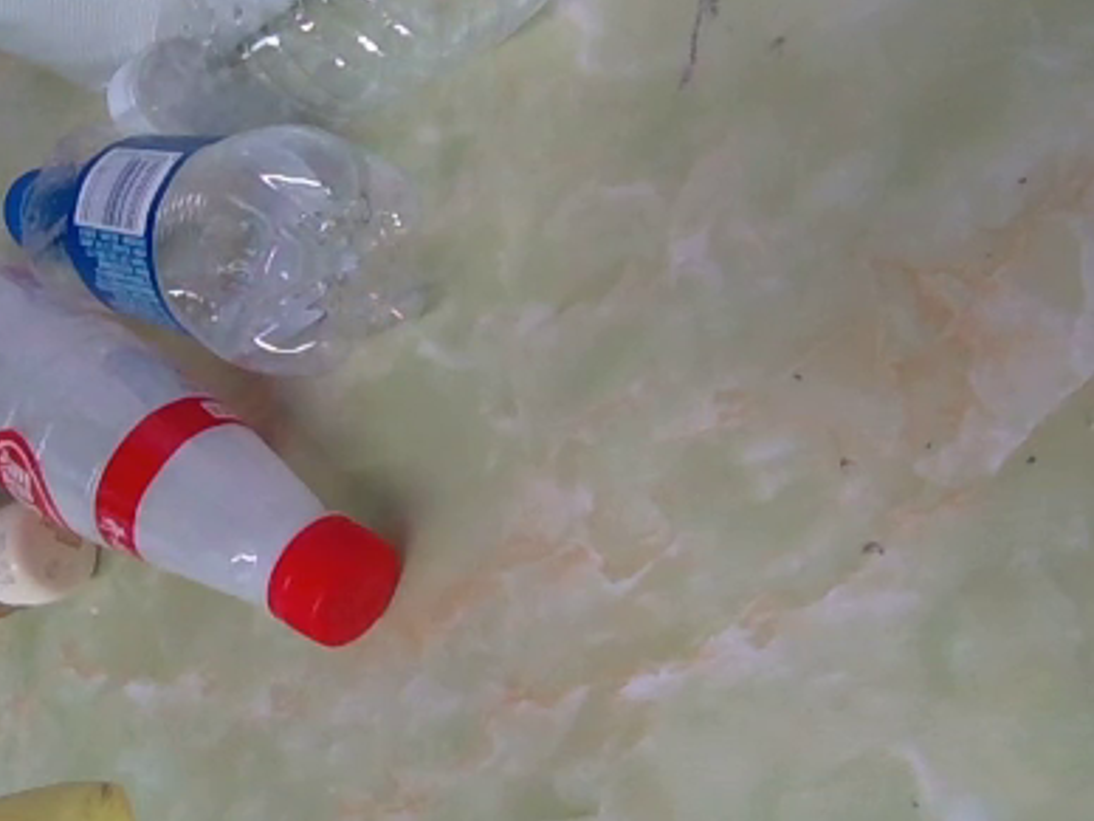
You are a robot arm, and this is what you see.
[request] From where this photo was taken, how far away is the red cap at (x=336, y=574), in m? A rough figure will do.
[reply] 0.27
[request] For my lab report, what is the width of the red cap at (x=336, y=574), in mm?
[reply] 30
